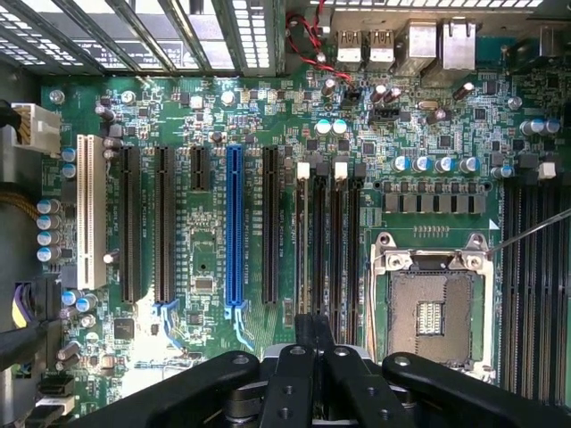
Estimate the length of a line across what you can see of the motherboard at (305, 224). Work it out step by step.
Actual size ≈ 26.6 cm
Endpoints: (58, 243), (505, 210)
Size in pixels = sqrt((505 - 58)^2 + (243 - 210)^2) = 448 px
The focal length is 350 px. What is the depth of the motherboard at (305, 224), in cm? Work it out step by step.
Depth = focal length * actual size / size in pixels = 350 * 26.6 / 448 = 20.8 cm
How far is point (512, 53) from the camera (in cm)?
20.4
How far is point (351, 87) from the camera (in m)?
0.19
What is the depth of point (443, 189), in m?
0.21
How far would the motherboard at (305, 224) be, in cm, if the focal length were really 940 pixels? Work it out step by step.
Depth = focal length * actual size / size in pixels = 940 * 26.6 / 448 = 55.8 cm
